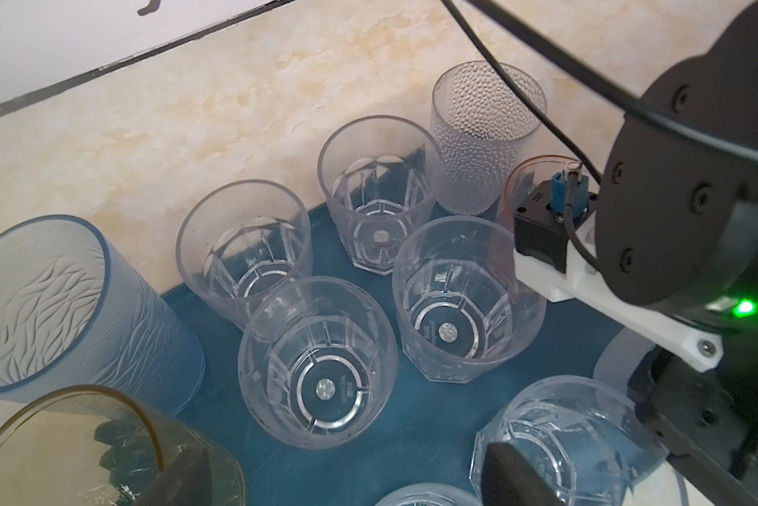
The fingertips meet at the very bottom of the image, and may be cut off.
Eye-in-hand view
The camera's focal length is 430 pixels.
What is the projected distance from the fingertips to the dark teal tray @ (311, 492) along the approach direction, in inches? 4
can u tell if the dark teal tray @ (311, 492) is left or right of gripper left
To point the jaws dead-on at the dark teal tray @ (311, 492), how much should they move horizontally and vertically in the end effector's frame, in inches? left by 1, down by 7
